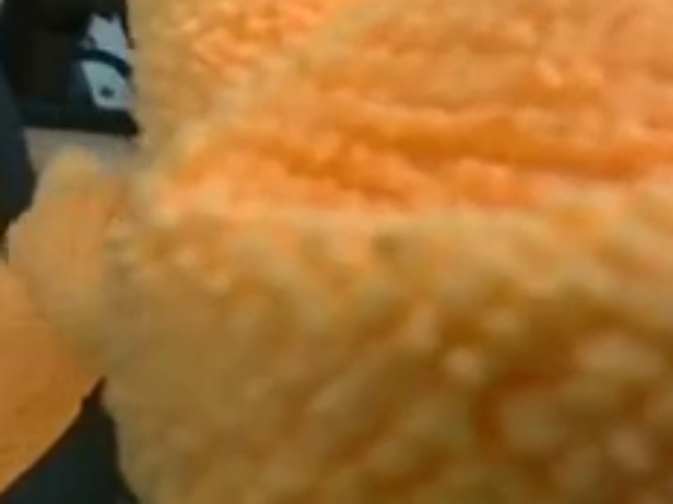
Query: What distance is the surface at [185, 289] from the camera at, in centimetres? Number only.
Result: 5.4
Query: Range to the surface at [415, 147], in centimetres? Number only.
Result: 5.6
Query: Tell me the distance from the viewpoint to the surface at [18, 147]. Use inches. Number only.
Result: 5.3
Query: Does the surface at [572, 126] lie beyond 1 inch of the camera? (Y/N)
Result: Y
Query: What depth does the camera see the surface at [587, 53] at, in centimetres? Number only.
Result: 5.5
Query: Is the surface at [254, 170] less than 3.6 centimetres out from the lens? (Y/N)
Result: N
